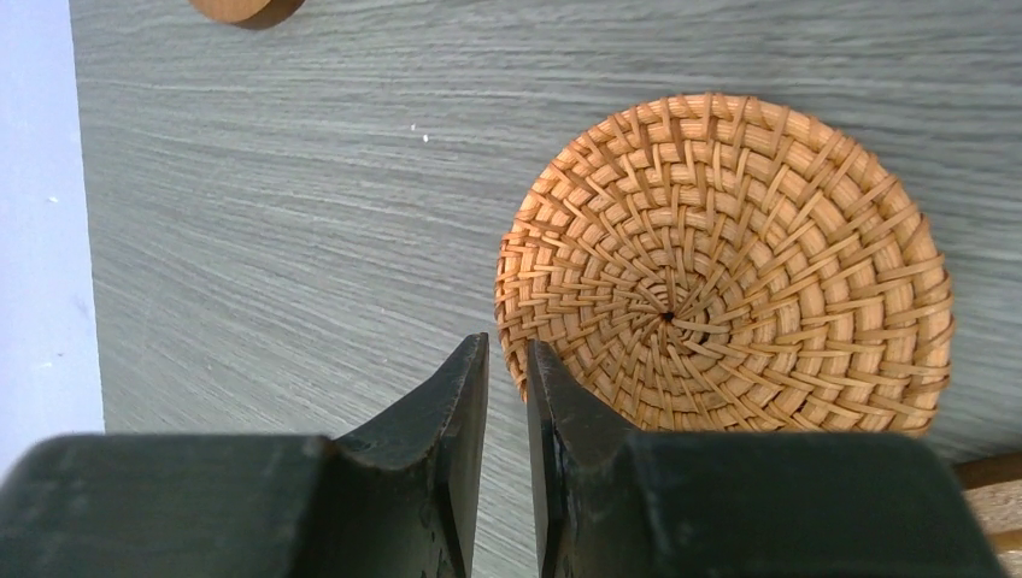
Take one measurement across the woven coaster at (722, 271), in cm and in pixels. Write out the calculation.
Physical size ≈ 10.0 cm
Edge pixels: (500, 258), (943, 266)
Apparent size = √((943 − 500)² + (266 − 258)²) = 443 px
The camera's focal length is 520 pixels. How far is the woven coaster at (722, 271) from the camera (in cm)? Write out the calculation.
Depth = focal length × physical size / apparent size = 520 × 10.0 / 443 = 11.7 cm
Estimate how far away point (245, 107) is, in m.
0.221
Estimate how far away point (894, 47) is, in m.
0.103
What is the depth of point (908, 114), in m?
0.104
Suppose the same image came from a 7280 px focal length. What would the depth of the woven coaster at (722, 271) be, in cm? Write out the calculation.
Depth = focal length × physical size / apparent size = 7280 × 10.0 / 443 = 164.3 cm
